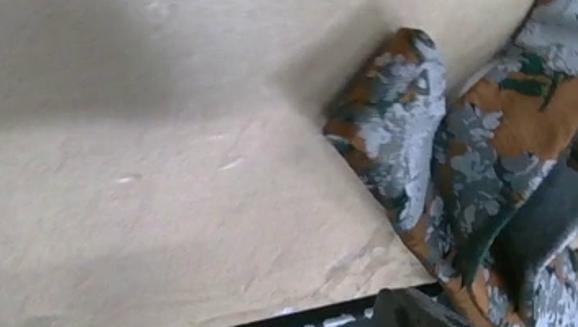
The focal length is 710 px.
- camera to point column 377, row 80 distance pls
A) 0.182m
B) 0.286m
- A) 0.182m
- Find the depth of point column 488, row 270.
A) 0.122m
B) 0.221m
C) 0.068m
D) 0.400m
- B) 0.221m
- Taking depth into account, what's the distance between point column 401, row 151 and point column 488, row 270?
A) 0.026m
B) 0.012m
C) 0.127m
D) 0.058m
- D) 0.058m
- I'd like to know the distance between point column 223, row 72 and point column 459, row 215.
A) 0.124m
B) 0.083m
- B) 0.083m
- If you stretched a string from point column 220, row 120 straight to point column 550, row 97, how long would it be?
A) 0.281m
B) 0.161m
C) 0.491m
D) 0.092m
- D) 0.092m
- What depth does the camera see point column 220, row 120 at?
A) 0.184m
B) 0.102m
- A) 0.184m
